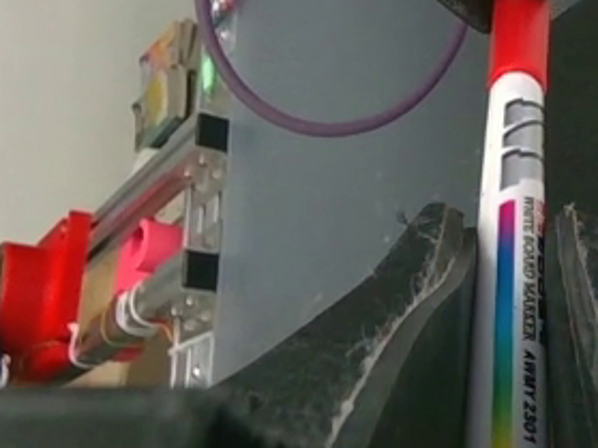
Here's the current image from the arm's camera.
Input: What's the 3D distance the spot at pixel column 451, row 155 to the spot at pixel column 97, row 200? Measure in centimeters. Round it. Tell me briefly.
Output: Approximately 209 cm.
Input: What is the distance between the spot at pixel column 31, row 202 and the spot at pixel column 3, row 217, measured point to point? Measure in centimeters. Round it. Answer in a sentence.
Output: My estimate is 7 cm.
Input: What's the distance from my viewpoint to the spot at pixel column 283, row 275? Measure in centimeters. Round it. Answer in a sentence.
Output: That's 67 cm.
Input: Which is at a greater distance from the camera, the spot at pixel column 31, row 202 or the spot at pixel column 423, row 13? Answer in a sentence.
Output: The spot at pixel column 31, row 202 is the more distant one.
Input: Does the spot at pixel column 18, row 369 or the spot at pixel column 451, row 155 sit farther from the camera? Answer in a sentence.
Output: The farther one is the spot at pixel column 18, row 369.
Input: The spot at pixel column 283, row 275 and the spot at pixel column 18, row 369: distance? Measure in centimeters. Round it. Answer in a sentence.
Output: I'd say 43 cm.
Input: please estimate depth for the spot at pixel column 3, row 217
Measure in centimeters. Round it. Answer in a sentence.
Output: It's about 244 cm away.
